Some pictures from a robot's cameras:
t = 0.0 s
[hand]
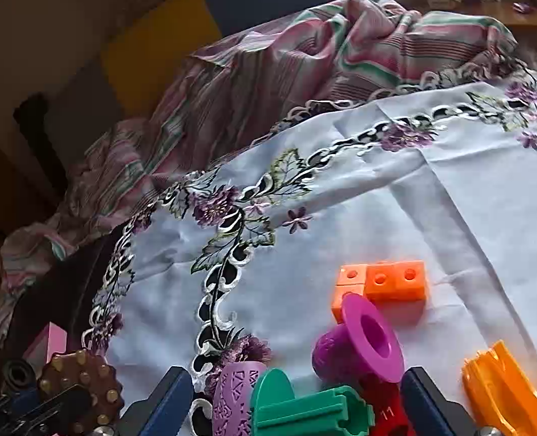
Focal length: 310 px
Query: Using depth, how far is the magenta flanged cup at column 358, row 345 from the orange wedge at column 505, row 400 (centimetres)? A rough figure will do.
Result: 8 cm.
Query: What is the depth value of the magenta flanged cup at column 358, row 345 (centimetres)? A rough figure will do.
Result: 14 cm.
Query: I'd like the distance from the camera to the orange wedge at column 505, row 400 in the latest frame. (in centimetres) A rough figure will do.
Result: 10 cm.
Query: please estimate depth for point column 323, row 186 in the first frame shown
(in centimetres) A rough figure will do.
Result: 31 cm.
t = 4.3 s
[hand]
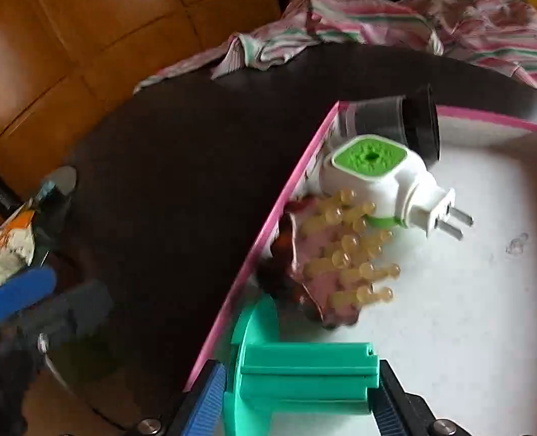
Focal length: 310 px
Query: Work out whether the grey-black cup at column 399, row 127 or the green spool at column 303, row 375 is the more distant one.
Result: The grey-black cup.
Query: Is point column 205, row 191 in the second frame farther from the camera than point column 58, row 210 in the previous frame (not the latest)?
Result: No.
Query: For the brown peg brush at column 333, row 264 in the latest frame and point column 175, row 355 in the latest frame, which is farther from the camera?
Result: Point column 175, row 355 in the latest frame.
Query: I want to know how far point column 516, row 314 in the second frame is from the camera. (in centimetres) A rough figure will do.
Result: 12 cm.
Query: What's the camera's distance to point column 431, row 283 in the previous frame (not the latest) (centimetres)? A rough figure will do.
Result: 19 cm.
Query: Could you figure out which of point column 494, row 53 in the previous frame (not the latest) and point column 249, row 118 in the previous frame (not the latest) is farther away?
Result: Point column 249, row 118 in the previous frame (not the latest).
